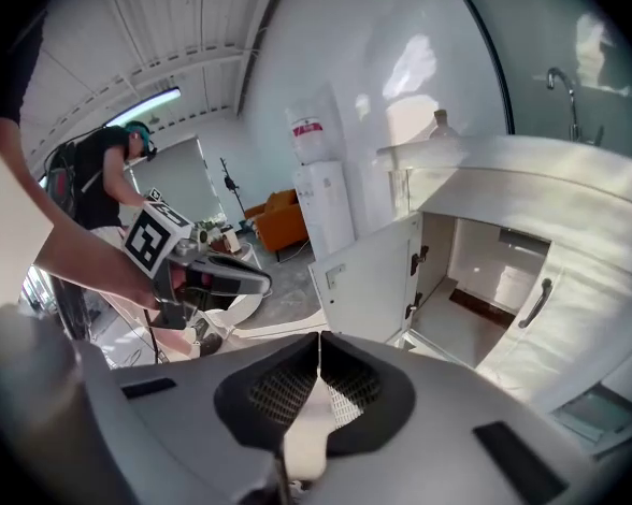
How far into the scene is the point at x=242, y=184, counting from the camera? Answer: Depth: 3.288m.
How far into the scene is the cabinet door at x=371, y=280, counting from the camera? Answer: Depth: 0.303m.
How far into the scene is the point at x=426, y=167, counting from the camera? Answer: Depth: 0.234m.
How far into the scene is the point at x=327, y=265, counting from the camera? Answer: Depth: 0.240m.
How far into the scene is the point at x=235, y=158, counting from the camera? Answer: Depth: 3.105m.
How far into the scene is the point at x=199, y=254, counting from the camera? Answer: Depth: 0.195m.
